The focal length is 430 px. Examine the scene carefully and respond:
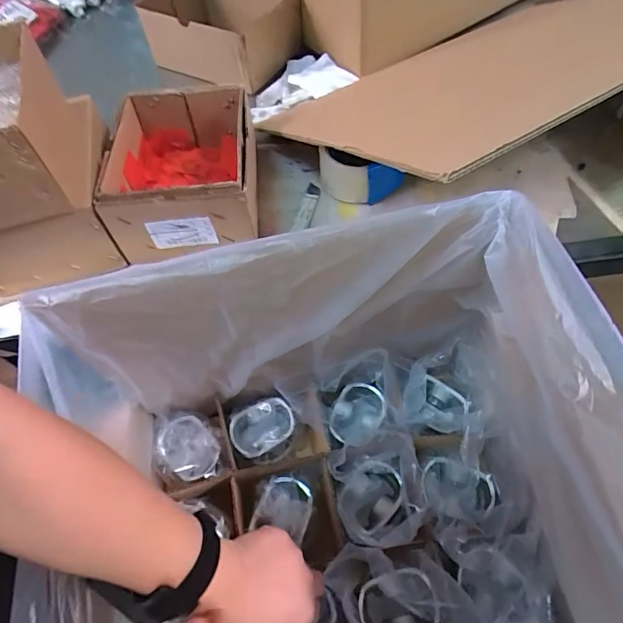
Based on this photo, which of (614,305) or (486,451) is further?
(614,305)

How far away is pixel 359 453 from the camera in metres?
0.468

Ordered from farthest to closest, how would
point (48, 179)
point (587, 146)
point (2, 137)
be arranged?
point (587, 146), point (48, 179), point (2, 137)

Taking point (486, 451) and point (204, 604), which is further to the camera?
point (486, 451)

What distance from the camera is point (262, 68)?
2.490ft

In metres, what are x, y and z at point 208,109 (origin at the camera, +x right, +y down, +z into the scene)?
(-0.129, -0.254, 0.545)

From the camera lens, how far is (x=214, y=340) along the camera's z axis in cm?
39.3

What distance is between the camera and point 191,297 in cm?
33.4

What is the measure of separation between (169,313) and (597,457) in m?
0.300

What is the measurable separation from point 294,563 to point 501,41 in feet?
2.489

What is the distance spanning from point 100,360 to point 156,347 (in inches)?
2.16

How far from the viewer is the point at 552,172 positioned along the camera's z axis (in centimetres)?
52.9

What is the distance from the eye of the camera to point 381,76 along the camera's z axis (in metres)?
0.644

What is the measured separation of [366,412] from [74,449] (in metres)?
0.340

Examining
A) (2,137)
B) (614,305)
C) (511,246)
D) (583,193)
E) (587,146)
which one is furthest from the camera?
(614,305)

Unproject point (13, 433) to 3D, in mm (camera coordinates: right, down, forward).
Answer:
(-165, 68, 240)

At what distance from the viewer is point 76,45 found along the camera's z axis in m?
0.834

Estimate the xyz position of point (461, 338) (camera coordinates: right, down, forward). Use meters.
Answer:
(0.157, 0.028, 0.454)

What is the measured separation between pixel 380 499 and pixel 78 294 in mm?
361

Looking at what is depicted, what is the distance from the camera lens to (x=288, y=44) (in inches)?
27.69

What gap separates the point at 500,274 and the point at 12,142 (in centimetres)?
39.6

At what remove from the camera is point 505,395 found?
408mm

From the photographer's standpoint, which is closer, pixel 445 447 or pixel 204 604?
pixel 204 604
